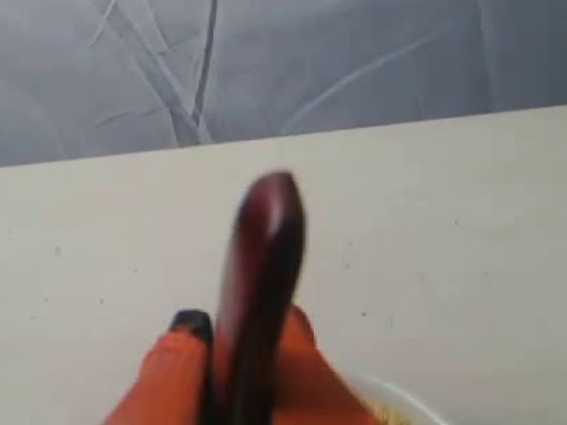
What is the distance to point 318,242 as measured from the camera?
0.346 meters

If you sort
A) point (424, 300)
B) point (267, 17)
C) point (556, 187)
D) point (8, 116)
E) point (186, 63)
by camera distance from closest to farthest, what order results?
point (424, 300) → point (556, 187) → point (267, 17) → point (186, 63) → point (8, 116)

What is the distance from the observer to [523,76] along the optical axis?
1.632 feet

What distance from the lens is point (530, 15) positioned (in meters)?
0.463

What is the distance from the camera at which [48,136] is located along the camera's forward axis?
0.635 m

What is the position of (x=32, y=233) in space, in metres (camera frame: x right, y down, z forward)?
(-0.157, 0.013, 0.415)

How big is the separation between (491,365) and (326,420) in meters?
0.213

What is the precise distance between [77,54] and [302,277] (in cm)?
33.4

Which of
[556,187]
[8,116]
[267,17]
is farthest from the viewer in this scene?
[8,116]

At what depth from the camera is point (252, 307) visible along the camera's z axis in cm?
7.7

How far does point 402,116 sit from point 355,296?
0.860 feet

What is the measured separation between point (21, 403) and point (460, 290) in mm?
210

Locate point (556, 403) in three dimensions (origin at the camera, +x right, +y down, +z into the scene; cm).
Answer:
(9.8, 6.9, 26.0)

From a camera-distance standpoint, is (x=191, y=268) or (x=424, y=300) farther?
(x=191, y=268)

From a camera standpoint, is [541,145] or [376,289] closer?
[376,289]

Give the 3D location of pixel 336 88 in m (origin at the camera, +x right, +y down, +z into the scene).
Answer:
(0.042, -0.098, 0.536)

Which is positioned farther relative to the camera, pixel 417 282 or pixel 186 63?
pixel 186 63

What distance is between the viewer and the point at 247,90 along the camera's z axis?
554 millimetres

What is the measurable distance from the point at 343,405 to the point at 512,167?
28.6 centimetres

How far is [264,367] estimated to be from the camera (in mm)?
82

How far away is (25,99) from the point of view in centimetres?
60.4

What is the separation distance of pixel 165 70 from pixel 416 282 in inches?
12.76

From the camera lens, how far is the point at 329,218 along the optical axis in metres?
0.356
